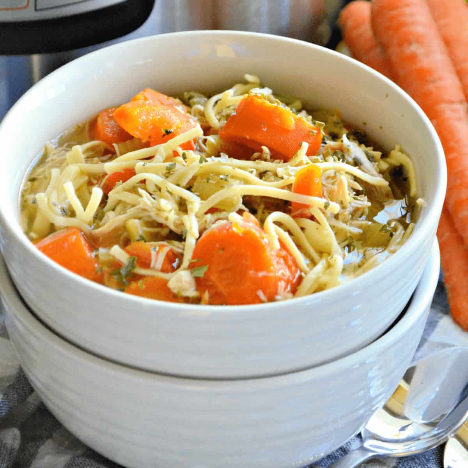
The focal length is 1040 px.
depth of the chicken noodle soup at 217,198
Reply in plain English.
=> The chicken noodle soup at 217,198 sits 32.2 cm from the camera.
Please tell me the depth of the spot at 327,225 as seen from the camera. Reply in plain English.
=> Seen from the camera, the spot at 327,225 lies at a depth of 32.3 cm.
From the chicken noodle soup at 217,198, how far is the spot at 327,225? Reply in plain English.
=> Measured in 3D, the distance from the chicken noodle soup at 217,198 to the spot at 327,225 is 3.5 cm.
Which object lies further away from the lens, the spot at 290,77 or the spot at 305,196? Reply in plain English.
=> Seen from the camera, of the spot at 290,77 and the spot at 305,196 the further one is the spot at 290,77.
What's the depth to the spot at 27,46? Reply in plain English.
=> The spot at 27,46 sits 41.2 cm from the camera.
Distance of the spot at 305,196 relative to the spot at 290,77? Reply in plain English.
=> Measured in 3D, the distance from the spot at 290,77 to the spot at 305,196 is 8.8 cm.
